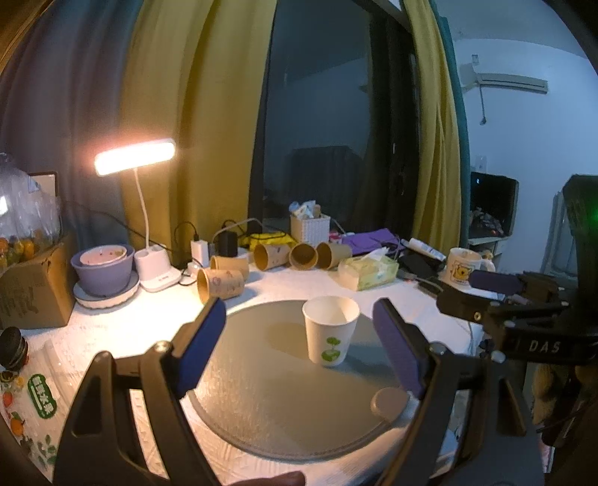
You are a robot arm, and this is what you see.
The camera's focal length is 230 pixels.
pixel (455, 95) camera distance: 898 mm
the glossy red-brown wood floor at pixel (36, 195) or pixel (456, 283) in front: can't see any glossy red-brown wood floor
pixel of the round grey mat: (262, 403)
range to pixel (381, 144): 1158 mm
